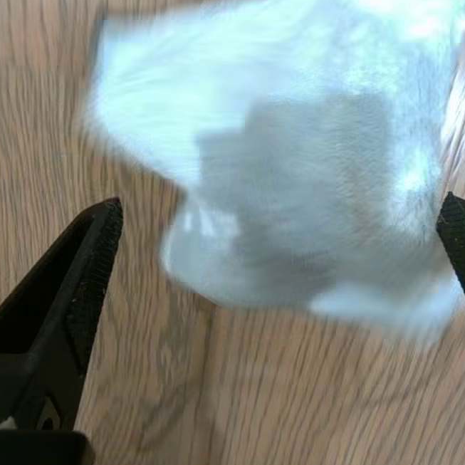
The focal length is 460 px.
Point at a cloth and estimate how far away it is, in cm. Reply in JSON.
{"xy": [288, 116], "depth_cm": 22.4}
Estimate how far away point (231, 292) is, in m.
0.260
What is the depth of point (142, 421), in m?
0.325
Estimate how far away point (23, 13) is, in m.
0.240
